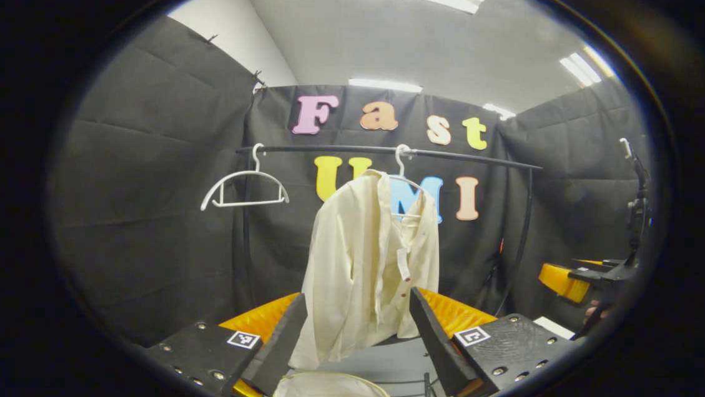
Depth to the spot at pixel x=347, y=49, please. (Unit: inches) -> 74.6
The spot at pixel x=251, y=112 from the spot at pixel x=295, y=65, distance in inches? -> 74.5
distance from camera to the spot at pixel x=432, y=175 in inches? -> 46.8
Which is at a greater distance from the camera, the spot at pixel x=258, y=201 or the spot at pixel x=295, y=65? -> spot at pixel x=295, y=65
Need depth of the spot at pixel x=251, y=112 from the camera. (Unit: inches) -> 45.9
